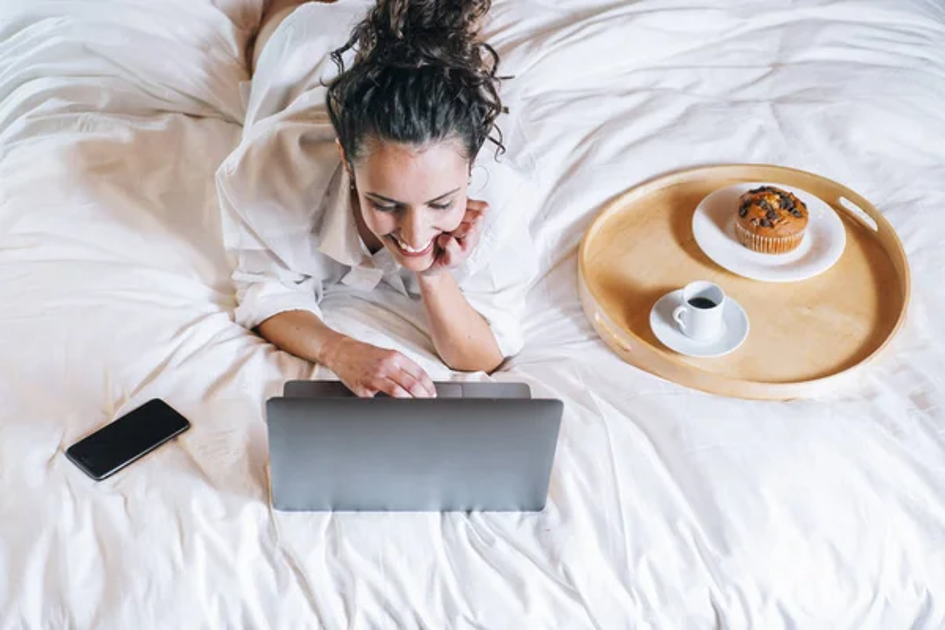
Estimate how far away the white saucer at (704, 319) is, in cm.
150.5
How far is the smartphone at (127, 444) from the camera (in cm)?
131.3
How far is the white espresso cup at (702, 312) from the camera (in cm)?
148.6
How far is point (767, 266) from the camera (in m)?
1.653
